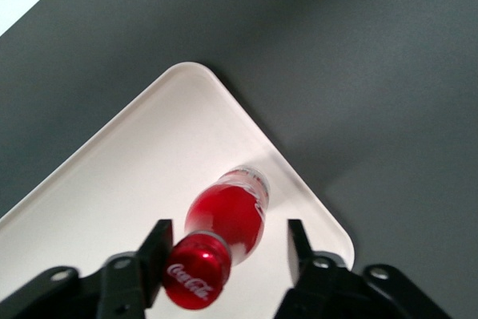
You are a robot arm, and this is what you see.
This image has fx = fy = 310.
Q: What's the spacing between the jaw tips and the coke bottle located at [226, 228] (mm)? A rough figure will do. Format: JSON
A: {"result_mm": 12}
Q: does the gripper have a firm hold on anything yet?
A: no, the fingers are still apart
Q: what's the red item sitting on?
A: a white tray
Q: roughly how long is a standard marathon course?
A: A marathon is about 42.2 km long.
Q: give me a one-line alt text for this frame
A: A red Coca-Cola bottle on a white tray, with two black gripper fingers at the bottom edge.
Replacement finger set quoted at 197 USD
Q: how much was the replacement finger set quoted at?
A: It was quoted at 197 USD.
